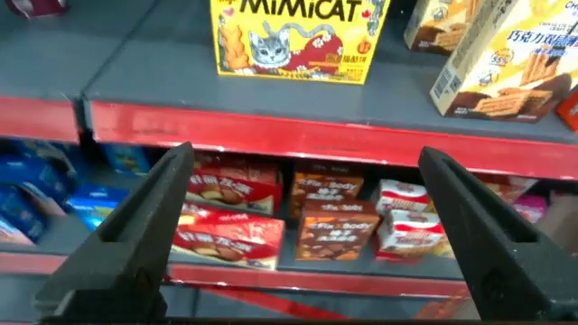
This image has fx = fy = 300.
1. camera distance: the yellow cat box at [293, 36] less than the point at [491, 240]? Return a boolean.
false
